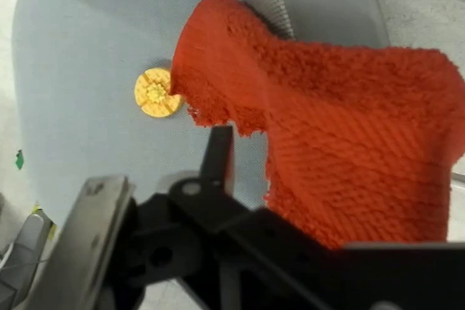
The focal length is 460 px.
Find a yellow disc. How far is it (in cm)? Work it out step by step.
Position in the image: (154, 87)
Edges: (145, 71), (167, 116)
Size in the image = sqrt((167 - 145)**2 + (116 - 71)**2) = 50 px
Physical size ~ 7.2 cm
Depth = focal length * physical size / size in the image = 460 * 7.2 / 50 = 66.2 cm
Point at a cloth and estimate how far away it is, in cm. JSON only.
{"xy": [361, 138], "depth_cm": 16.7}
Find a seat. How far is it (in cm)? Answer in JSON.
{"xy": [79, 38], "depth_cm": 69.8}
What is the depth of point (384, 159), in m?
0.166
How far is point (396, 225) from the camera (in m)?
0.166
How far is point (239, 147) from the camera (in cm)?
68.1
